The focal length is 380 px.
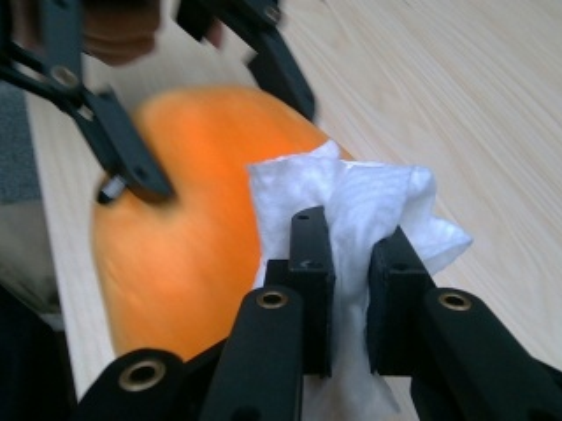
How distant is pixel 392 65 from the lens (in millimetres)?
319

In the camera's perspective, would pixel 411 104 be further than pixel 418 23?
No

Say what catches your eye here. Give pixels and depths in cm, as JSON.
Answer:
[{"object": "ball", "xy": [194, 218], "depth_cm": 11.6}, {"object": "white sheet", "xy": [359, 206], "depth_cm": 9.0}]

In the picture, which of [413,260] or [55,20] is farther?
[55,20]

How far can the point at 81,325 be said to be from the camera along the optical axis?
19.5cm

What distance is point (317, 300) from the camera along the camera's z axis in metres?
0.073

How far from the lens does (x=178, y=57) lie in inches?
12.19

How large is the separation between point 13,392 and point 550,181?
1.181 ft

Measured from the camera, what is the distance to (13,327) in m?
0.229

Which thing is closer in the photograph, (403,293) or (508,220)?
(403,293)

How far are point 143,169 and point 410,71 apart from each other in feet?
0.903

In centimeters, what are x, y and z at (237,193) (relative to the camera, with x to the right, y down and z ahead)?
(-1.3, -0.5, 11.9)

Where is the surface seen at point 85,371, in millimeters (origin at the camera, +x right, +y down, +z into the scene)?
(-92, 76, 184)

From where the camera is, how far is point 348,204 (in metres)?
0.092

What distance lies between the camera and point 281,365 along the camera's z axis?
0.175ft

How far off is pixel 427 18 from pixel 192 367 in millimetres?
398

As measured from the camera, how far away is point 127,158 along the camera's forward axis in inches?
4.24

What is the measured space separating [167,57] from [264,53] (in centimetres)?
17.8
